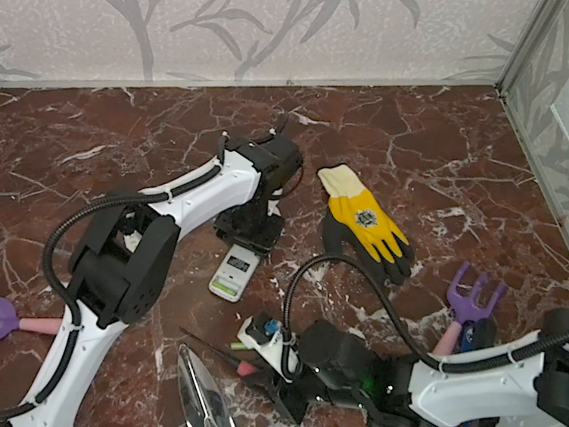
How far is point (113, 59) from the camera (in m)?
1.25
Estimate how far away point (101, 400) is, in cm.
83.1
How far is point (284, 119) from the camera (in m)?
1.20
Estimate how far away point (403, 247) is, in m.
0.97
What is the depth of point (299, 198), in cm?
106.3
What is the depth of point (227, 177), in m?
0.70
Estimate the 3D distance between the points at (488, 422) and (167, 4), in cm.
87.7
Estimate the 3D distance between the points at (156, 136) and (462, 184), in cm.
61.7
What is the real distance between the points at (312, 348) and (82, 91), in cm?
79.5
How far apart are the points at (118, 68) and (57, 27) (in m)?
0.16
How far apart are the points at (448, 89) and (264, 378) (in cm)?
79.4
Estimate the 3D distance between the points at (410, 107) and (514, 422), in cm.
69.8
